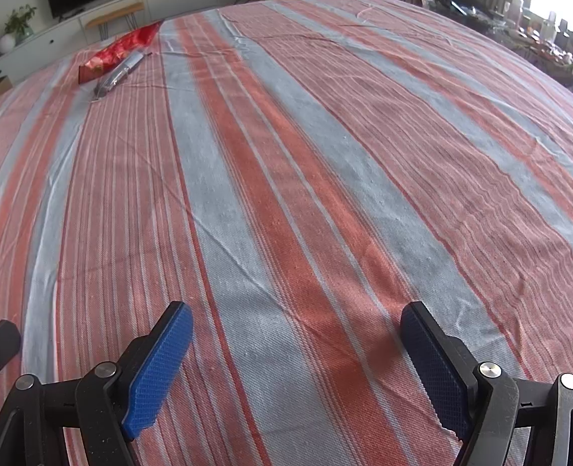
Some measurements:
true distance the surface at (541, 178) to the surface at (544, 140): 2.7 inches.
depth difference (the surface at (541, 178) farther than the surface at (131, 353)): 3.4 inches.
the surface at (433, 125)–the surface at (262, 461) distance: 9.0 inches.
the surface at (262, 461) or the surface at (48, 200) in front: The surface at (262, 461).
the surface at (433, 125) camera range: 7.9 inches.
